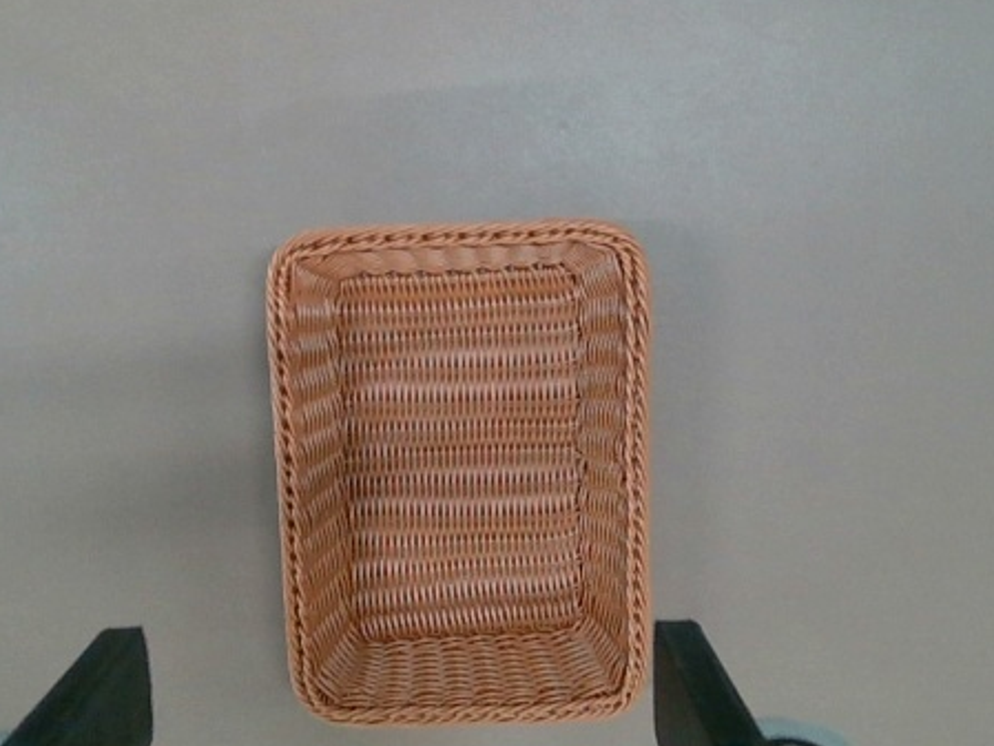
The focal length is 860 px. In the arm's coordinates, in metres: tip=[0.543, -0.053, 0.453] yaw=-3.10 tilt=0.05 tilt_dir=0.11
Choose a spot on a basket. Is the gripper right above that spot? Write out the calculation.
Basket: pixel (461, 366)
Spot straight below the gripper: (468, 336)
Gap right in the image ≈ -0.005 m
Gap up in the image ≈ -0.022 m
Image right, in the arm's axes = (cos(yaw), sin(yaw)) = (cos(-3.10), sin(-3.10)) = (-0.999, -0.042)
Image up, in the arm's axes = (-sin(yaw), cos(yaw)) = (0.042, -0.999)
Move = gap right × image right + gap up × image up = -0.005 × (-0.999, -0.042) + (-0.022) × (0.042, -0.999) = (0.004, 0.022) m
Target = tip + move = (0.543, -0.053) + (0.004, 0.022) = (0.547, -0.031) m
Length of the move = √(0.004² + 0.022²) = 0.022 m
Lined up (within 0.02 m)? 0.022 ≥ 0.02, so no
